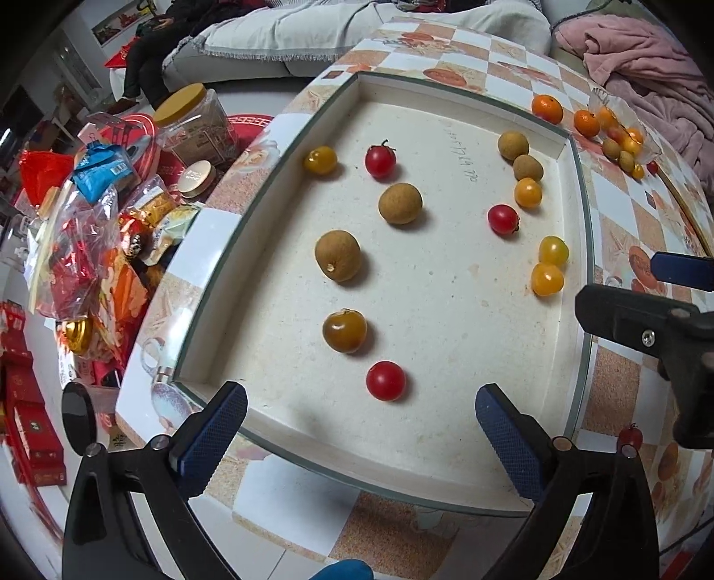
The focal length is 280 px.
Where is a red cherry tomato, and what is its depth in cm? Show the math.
Pixel: (385, 381)
Opposite edges: (365, 381), (407, 381)
Size in the image = 407 - 365 = 42 px
Actual size ≈ 2.1 cm
Depth = focal length · actual size / size in the image = 280 · 2.1 / 42 = 14.0 cm
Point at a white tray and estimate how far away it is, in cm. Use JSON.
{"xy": [446, 484], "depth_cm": 12.5}
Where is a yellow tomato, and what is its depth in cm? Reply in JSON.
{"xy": [547, 279], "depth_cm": 13.8}
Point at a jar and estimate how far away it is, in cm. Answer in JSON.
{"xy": [197, 124], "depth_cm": 32.8}
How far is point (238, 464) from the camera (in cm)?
13.4
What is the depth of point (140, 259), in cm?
31.2
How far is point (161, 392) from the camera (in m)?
0.15
